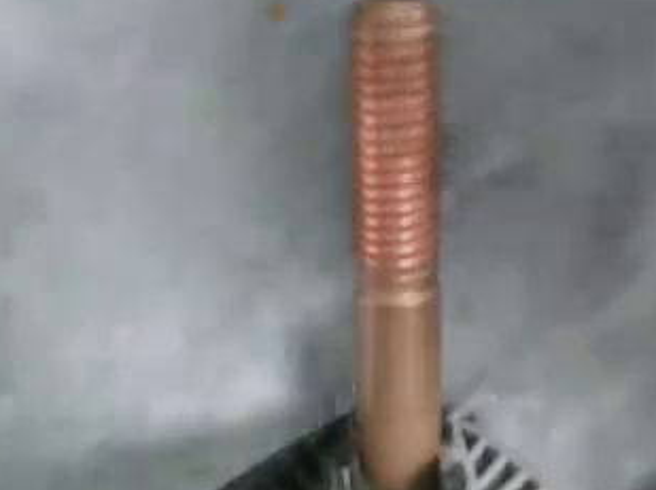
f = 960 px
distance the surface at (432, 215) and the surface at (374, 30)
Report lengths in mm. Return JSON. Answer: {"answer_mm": 24}
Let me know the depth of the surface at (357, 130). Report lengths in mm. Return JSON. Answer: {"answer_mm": 120}
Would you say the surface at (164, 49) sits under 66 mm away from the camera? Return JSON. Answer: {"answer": false}
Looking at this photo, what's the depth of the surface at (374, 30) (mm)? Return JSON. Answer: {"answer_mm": 120}
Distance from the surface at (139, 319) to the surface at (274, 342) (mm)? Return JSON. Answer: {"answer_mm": 21}
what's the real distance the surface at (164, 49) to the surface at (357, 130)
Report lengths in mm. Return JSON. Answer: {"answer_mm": 29}
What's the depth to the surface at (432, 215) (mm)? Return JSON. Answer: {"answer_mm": 120}
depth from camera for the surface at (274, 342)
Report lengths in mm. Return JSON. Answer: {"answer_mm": 147}
